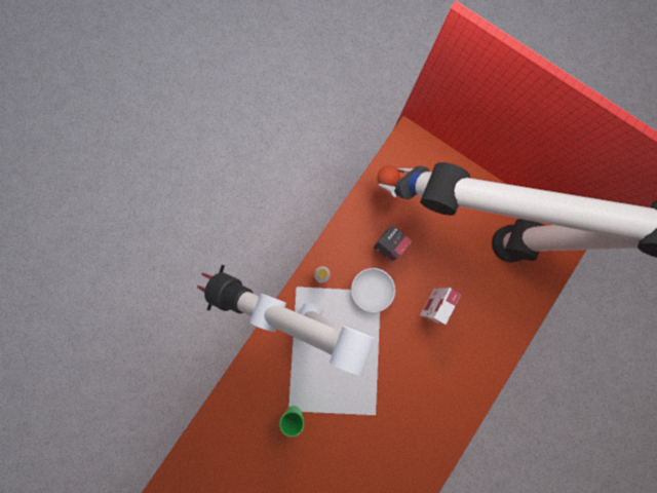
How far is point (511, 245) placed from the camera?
124.1 cm

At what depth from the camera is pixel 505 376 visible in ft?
4.354

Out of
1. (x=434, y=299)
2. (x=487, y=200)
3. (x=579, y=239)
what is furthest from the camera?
(x=434, y=299)

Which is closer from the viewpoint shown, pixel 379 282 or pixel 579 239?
pixel 579 239

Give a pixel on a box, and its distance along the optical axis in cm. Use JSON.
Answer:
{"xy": [392, 243], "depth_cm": 123.5}

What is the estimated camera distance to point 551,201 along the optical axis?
35.61 inches

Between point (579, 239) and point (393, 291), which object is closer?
point (579, 239)

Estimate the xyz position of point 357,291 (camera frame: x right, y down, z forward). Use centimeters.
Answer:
(9.1, 13.8, 133.0)

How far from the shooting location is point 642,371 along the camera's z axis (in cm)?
215.9

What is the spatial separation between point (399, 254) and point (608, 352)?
5.280ft

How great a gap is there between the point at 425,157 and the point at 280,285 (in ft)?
3.454

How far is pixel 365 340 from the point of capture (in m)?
0.728

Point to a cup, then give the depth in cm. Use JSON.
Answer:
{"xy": [292, 421], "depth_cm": 128.2}

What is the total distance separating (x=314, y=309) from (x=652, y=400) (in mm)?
1996

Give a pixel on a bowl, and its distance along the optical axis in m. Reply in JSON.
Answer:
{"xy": [373, 290], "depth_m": 1.338}

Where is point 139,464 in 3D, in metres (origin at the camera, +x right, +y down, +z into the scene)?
(-0.898, 1.035, 2.035)

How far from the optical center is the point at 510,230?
134.4cm

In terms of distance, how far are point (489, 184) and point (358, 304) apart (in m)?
0.533

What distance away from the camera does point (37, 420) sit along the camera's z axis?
2043 millimetres

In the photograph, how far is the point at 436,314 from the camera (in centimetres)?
117.9
